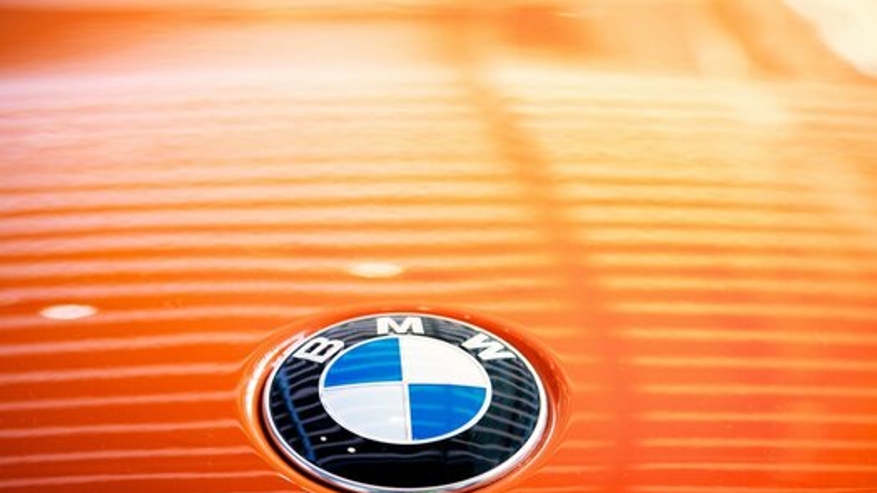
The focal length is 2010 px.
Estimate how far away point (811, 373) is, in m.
0.596
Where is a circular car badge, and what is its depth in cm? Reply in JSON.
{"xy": [403, 405], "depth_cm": 57.7}
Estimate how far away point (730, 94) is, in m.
0.730
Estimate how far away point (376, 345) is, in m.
0.591
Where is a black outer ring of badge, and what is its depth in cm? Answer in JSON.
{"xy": [403, 460], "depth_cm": 56.8}
